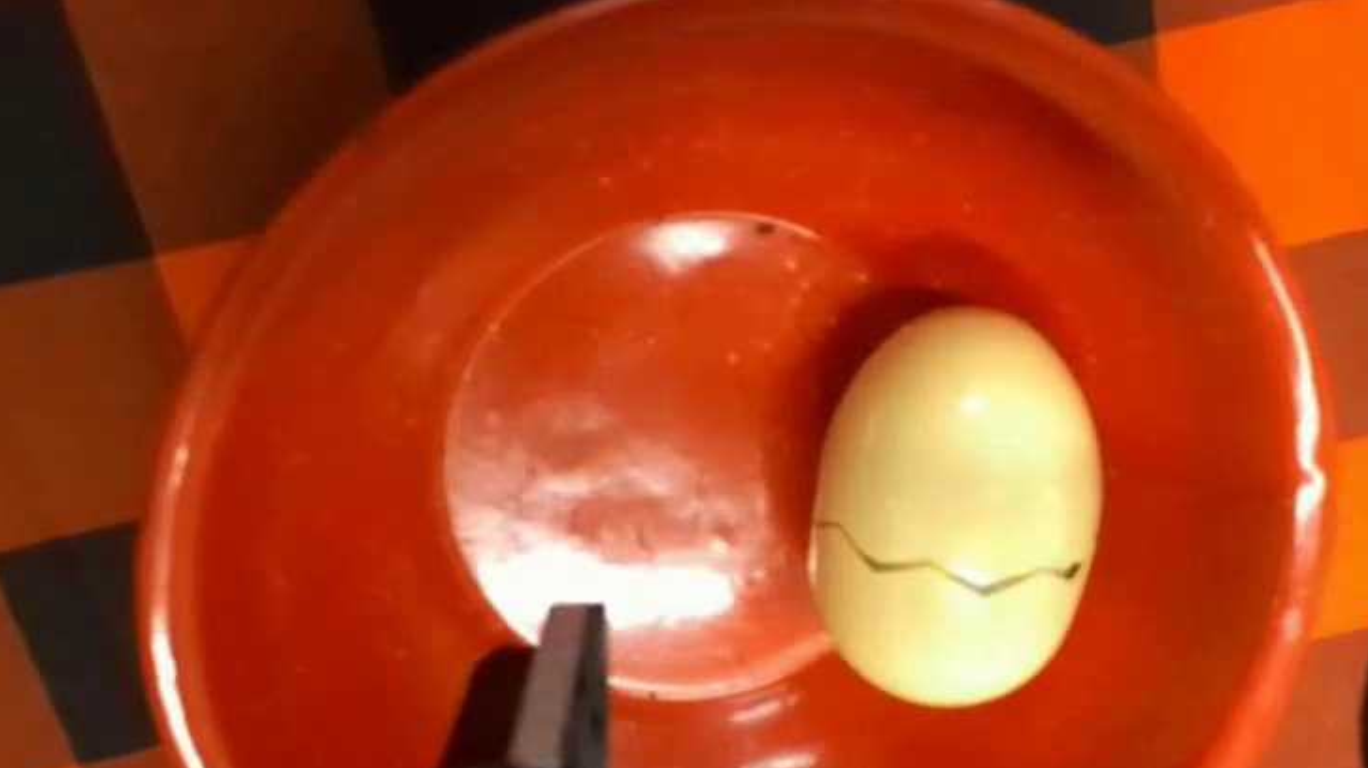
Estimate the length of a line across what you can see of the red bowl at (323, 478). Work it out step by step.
True span ~ 15.6 cm
Edges: (218, 322), (1316, 557)
Span in the image = sqrt((1316 - 218)**2 + (557 - 322)**2) = 1123 px
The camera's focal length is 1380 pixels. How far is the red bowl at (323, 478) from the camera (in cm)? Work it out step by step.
Distance from the camera = focal length * true span / span in the image = 1380 * 15.6 / 1123 = 19.2 cm
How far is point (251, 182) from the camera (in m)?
0.211
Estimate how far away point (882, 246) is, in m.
0.229
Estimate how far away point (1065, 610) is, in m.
0.213
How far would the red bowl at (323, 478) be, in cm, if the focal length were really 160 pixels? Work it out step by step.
Distance from the camera = focal length * true span / span in the image = 160 * 15.6 / 1123 = 2.2 cm
